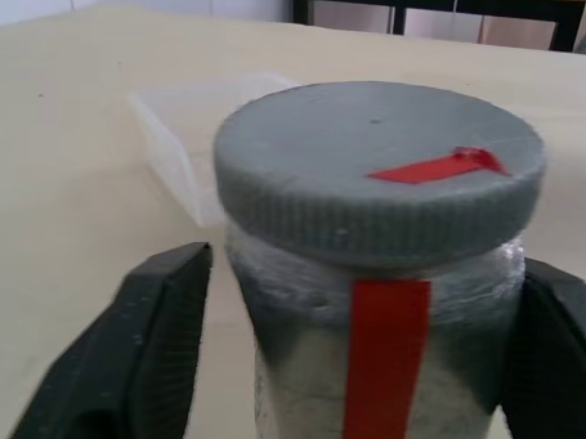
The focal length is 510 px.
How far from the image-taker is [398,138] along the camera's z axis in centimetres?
7.2

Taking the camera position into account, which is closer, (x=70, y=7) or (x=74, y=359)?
(x=74, y=359)

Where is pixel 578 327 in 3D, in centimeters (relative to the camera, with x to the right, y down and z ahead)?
(3.7, 1.4, 6.5)

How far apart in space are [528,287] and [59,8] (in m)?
0.913

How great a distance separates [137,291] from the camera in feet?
0.241

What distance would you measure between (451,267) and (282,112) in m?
0.036

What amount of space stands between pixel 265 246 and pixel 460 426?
4.1 cm

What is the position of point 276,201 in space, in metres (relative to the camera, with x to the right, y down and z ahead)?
(-0.002, -0.002, 0.061)

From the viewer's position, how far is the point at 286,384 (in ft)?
0.246

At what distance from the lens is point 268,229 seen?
6.4 cm

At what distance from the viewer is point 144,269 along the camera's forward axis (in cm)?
8.0

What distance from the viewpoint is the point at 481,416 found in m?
0.078

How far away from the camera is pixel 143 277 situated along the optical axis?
0.077 metres

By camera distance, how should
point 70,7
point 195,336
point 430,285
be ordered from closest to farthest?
point 430,285 → point 195,336 → point 70,7

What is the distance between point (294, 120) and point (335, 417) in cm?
4.4

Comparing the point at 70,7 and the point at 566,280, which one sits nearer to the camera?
the point at 566,280

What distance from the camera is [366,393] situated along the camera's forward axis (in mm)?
68

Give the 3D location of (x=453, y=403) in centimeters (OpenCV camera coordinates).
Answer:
(2.3, 2.7, 7.2)

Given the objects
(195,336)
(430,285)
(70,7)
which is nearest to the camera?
(430,285)

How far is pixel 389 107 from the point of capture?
0.276 feet

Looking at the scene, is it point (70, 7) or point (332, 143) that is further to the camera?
point (70, 7)
